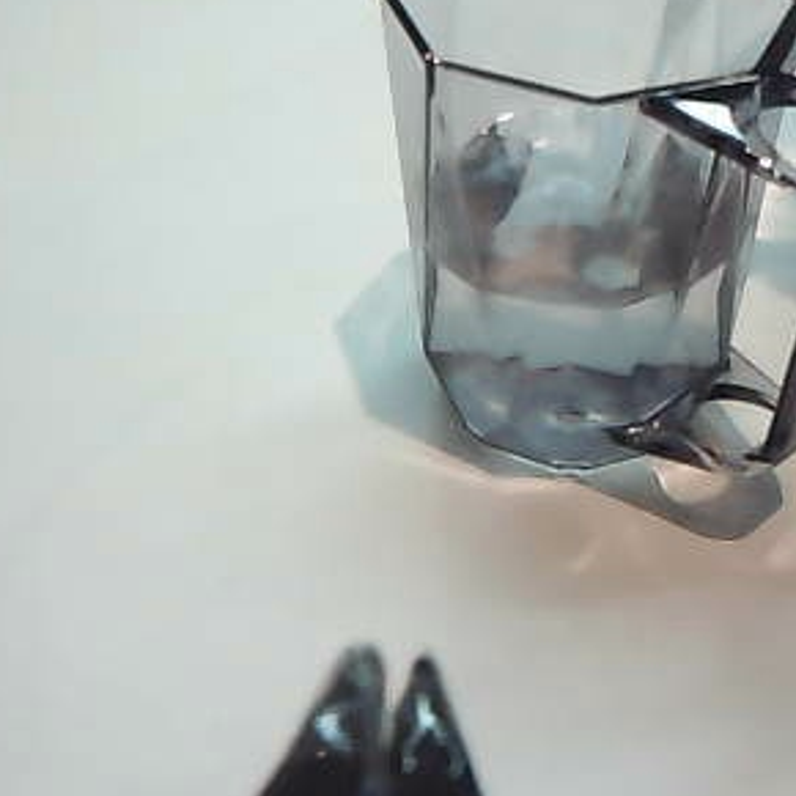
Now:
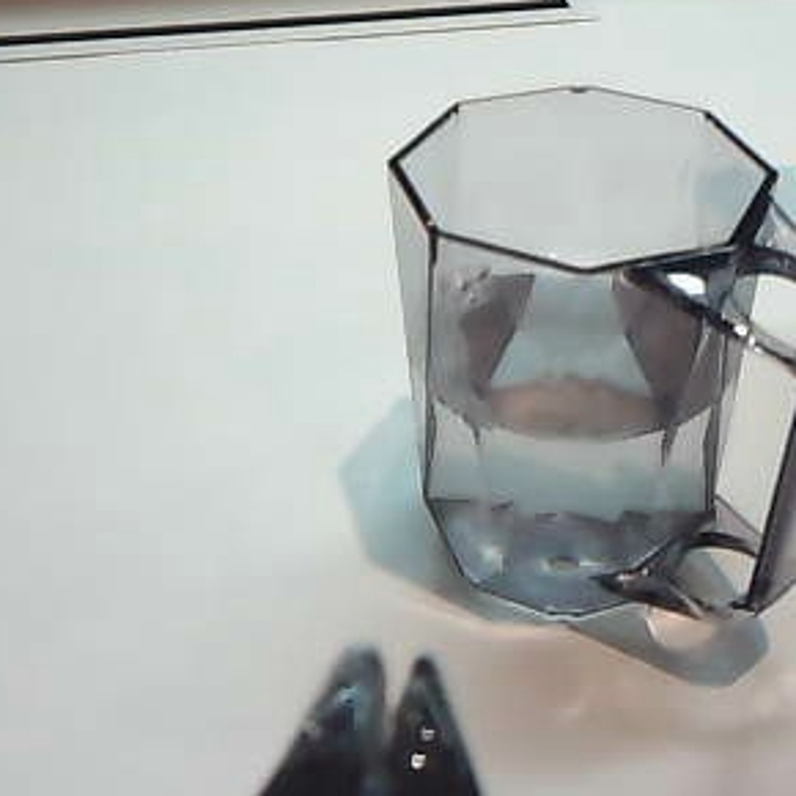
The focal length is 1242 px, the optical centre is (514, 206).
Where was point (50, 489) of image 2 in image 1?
[36, 344]
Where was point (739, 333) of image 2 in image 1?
[764, 166]
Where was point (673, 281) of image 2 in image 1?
[694, 111]
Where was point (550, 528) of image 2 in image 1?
[557, 381]
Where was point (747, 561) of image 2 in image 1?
[763, 413]
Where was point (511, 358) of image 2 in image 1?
[515, 206]
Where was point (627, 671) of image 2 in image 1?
[635, 523]
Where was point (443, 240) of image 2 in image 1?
[441, 69]
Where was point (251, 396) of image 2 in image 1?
[244, 250]
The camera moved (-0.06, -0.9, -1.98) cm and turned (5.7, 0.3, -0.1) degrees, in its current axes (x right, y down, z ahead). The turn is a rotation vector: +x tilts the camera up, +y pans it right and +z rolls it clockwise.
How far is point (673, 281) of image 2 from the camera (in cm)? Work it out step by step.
Same point in image 1: (694, 111)
Lens distortion: small
Corrected for the turn = (694, 111) rotated by (-5.7, -0.3, 0.1) degrees = (687, 235)
Shift in y = 235 - 281 = -46 px
Pixels from centre = 235 - 206 = 29 px
Depth = (focal length × move down - pixels from centre × move ahead) / shift = (1242 × (-0.9) - 29 × (-1.98)) / (-46) = (-1117.8 - (-57.42)) / (-46) = -1060.38 / (-46) = 23.1 cm
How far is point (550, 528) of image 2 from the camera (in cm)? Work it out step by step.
Same point in image 1: (557, 381)
Lens distortion: small
Corrected for the turn = (557, 381) rotated by (-5.7, -0.3, 0.1) degrees = (551, 509)
Shift in y = 509 - 528 = -19 px
Pixels from centre = 509 - 206 = 303 px
Depth = (focal length × move down - pixels from centre × move ahead) / shift = (1242 × (-0.9) - 303 × (-1.98)) / (-19) = (-1117.8 - (-599.94)) / (-19) = -517.86 / (-19) = 27.3 cm
